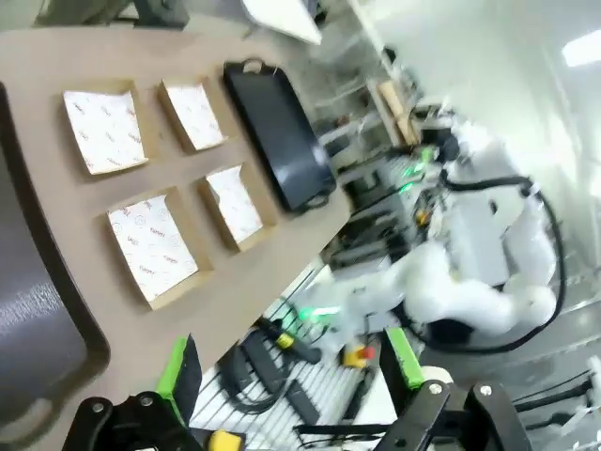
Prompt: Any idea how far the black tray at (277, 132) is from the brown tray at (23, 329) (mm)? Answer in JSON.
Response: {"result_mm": 685}

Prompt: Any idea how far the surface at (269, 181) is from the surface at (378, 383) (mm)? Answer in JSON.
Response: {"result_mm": 822}

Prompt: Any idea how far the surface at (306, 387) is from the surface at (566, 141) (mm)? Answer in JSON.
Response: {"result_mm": 3717}

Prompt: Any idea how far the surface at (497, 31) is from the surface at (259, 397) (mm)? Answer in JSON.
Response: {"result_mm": 4370}

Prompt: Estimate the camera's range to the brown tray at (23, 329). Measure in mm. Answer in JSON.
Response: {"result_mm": 267}

